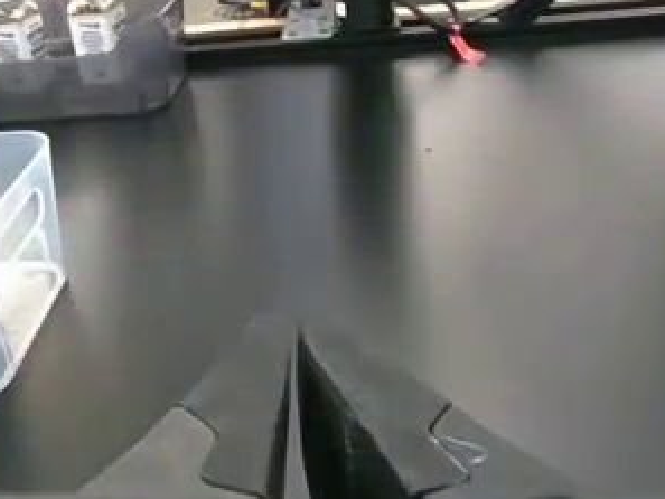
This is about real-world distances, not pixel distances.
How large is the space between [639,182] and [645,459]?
222 mm

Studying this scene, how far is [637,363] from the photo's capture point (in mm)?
326

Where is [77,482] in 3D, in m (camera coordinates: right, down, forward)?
(-0.101, 0.092, 0.277)

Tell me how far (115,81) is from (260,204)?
22.5 cm

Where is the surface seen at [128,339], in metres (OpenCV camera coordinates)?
(-0.102, 0.045, 0.353)

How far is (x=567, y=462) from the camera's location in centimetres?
28.3

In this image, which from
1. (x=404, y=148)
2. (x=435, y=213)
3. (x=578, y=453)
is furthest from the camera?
(x=404, y=148)

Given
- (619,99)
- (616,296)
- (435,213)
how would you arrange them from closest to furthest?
1. (616,296)
2. (435,213)
3. (619,99)

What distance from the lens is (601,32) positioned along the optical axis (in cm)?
69.9

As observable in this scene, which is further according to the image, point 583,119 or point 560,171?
point 583,119

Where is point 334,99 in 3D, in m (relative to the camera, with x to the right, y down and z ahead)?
(0.000, -0.126, 0.613)

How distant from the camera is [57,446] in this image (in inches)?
11.55

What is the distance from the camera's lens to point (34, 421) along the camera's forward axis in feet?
1.004

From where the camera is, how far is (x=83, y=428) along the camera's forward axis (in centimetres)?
30.2

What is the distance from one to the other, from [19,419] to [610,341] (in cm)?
26.1

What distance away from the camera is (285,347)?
0.091 m

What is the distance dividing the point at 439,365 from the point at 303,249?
0.118 meters

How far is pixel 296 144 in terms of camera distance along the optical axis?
1.760ft

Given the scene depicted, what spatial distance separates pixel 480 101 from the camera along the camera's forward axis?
0.584 m

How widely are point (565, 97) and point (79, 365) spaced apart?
0.421 m

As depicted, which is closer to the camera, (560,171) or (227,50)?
(560,171)

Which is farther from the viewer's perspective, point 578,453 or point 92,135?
point 92,135

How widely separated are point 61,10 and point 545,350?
0.577 m
